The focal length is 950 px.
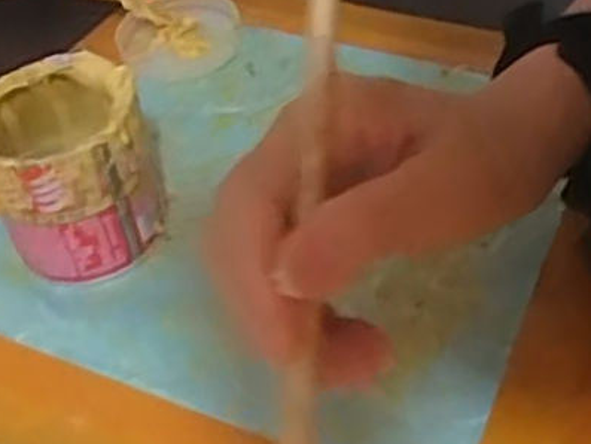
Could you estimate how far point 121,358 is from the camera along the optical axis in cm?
37.4

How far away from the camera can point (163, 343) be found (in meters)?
0.376

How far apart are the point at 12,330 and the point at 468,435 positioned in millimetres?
184

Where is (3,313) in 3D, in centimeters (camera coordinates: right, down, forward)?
(-11.8, 3.6, 39.7)

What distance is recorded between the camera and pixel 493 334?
1.188 feet

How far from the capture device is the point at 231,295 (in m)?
0.258

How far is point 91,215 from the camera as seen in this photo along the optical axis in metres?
0.375

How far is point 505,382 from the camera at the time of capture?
350mm

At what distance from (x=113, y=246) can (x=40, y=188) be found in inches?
1.72

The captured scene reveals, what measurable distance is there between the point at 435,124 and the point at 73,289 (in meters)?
0.190

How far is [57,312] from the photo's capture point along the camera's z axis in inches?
15.52

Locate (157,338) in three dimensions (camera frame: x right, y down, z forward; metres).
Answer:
(-0.054, 0.045, 0.379)

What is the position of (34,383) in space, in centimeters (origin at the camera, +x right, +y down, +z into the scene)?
(-9.8, 6.0, 36.9)

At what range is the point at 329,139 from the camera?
265mm

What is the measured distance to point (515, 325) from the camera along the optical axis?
1.195ft

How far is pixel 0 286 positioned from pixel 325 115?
20.5cm
